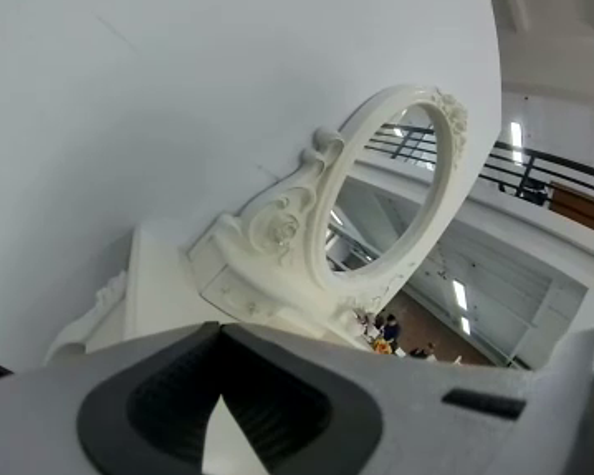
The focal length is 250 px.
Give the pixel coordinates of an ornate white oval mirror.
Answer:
(396, 199)

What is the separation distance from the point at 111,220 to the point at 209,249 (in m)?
0.206

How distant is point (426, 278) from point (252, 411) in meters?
6.860

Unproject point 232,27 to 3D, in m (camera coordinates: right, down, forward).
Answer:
(-0.095, -0.384, 0.351)

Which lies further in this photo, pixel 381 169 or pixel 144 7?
pixel 381 169

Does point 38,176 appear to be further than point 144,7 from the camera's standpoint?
Yes

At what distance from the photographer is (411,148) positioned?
355.5 centimetres

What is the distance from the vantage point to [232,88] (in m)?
0.407

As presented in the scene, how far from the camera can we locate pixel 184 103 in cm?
37.3

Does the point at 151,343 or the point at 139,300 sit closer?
the point at 151,343

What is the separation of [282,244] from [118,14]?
1.865 ft

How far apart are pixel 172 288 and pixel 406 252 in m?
0.798

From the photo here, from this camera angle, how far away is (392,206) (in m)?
4.406

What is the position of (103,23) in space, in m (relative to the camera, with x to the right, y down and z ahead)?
(-0.293, -0.351, 0.231)

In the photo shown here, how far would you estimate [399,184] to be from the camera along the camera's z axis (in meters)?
3.862

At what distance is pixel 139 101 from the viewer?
328 mm

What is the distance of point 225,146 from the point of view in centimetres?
45.3

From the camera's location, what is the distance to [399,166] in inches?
145.29
